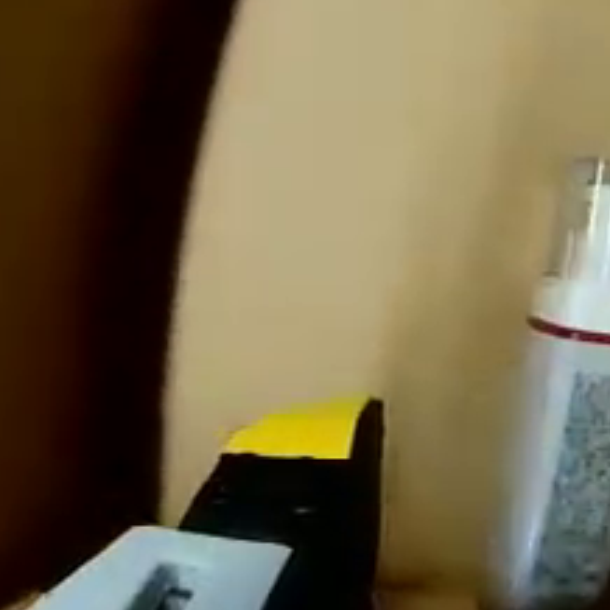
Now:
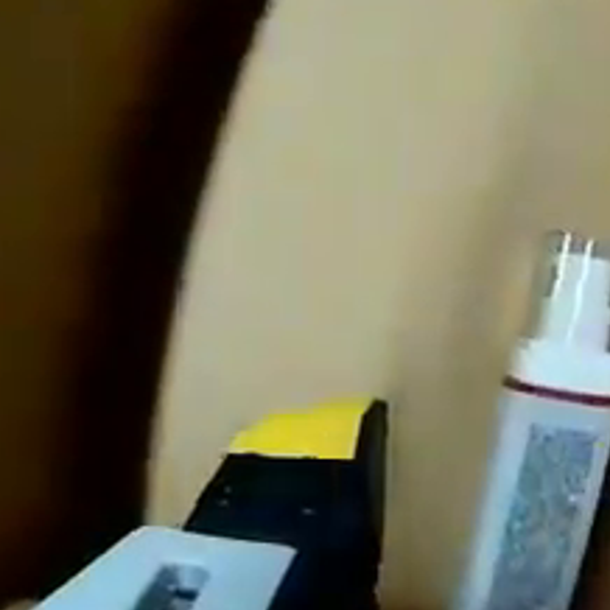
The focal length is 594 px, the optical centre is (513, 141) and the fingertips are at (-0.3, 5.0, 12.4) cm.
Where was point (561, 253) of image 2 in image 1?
[592, 184]
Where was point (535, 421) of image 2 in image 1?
[578, 368]
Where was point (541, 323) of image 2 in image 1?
[572, 260]
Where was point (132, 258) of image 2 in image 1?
[131, 223]
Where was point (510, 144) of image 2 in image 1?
[520, 74]
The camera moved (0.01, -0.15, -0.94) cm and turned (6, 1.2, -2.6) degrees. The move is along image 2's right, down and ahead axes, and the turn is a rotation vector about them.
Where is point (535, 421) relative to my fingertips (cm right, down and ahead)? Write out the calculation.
Match in image 1: (578, 368)
Lens distortion: too large to triangulate
Estimated depth ≈ 13.0 cm
Right of the camera ≈ 0.5 cm
Down from the camera ≈ 6.6 cm
Offset = (right, down, depth) − fingertips = (0.5, 6.6, 13.0) − (-0.3, 5.0, 12.4) = (0.8, 1.6, 0.6) cm
Would closing now pinch that exact spot? maybe
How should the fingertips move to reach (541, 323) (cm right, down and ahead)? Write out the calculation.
Match in image 1: (572, 260)
Lens distortion: too large to triangulate
Estimated depth ≈ 14.4 cm
Right of the camera ≈ 0.7 cm
Down from the camera ≈ 4.6 cm
Offset = (right, down, depth) − fingertips = (0.7, 4.6, 14.4) − (-0.3, 5.0, 12.4) = (1.0, -0.4, 2.0) cm
Would closing now pinch that exact spot? no
